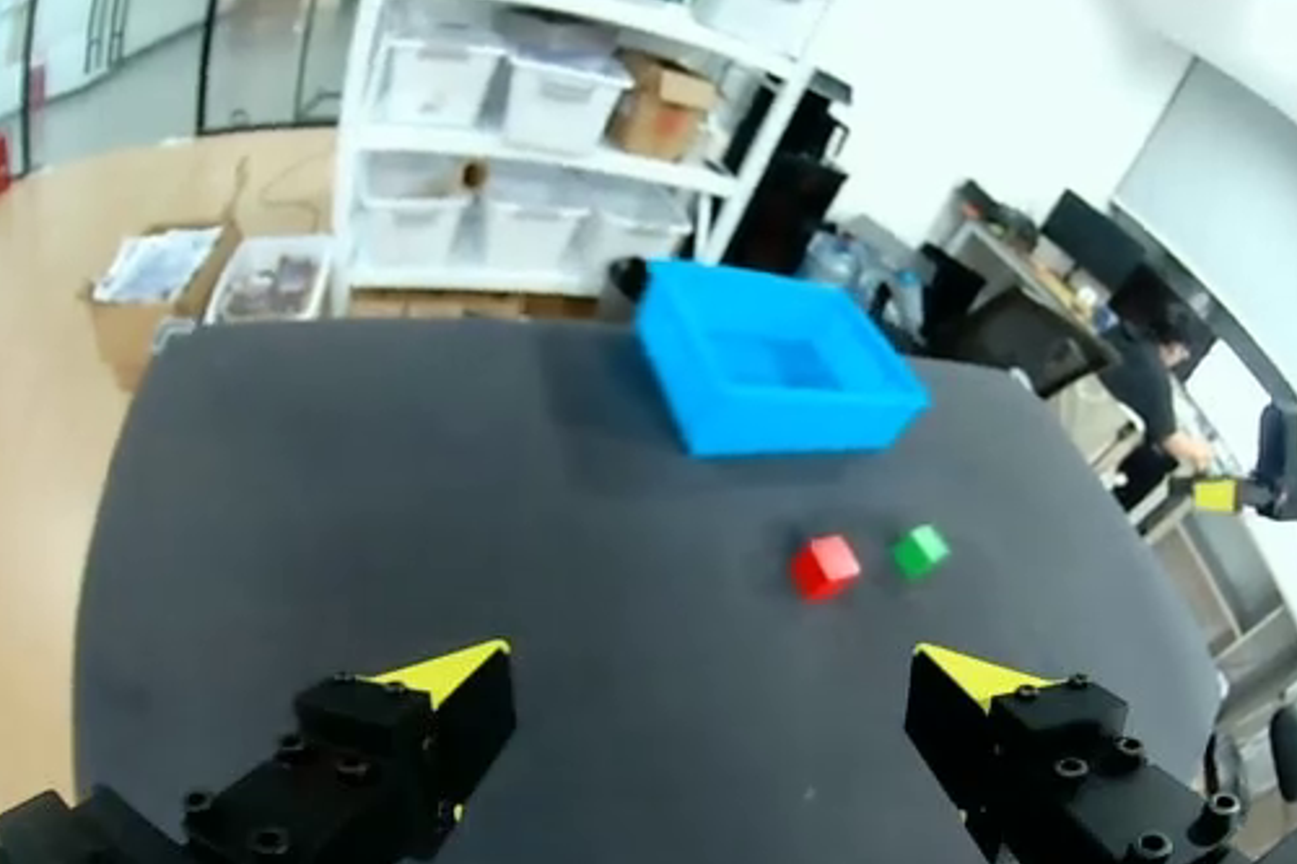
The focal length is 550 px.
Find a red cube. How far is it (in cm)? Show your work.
Position in the image: (823, 569)
Edge pixels: (794, 581), (852, 552)
Apparent size = sqrt((852 - 794)^2 + (581 - 552)^2) = 65 px
True size: about 4.4 cm
Depth = focal length * true size / apparent size = 550 * 4.4 / 65 = 37.2 cm
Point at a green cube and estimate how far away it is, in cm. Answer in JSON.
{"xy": [922, 553], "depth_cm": 39.9}
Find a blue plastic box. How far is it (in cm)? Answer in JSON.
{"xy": [771, 361], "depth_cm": 53.9}
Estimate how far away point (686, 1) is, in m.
1.07
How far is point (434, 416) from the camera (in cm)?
32.7
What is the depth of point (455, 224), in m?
1.26
